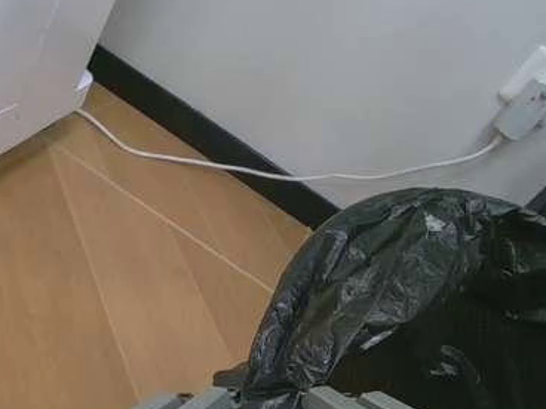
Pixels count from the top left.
**Question:** Please report the distance between the lens and the spot at pixel (428, 8).
**Answer:** Approximately 858 millimeters.

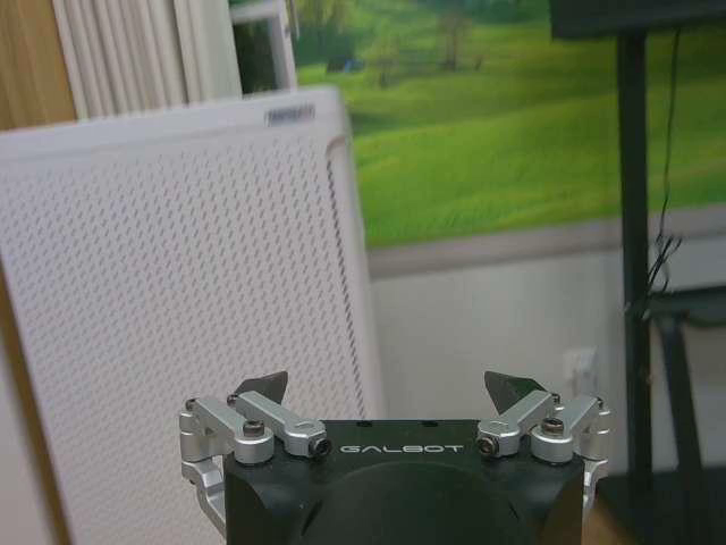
**Question:** Please report the distance between the lens and the tall white perforated appliance at pixel (170, 295).
**Answer:** Approximately 668 millimeters.

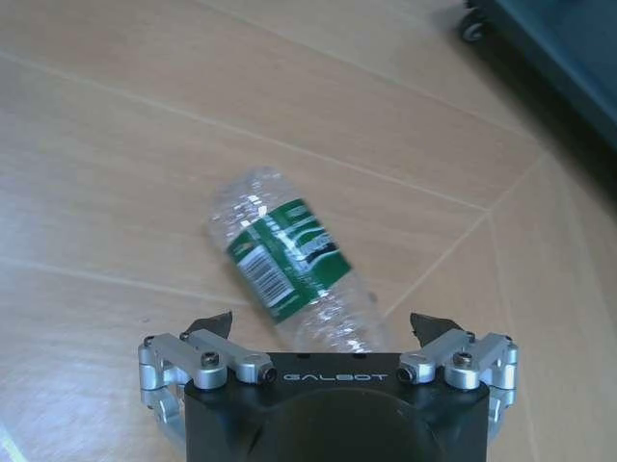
**Question:** Please report the distance between the lens and the bottle at pixel (289, 269).
**Answer:** Approximately 226 millimeters.

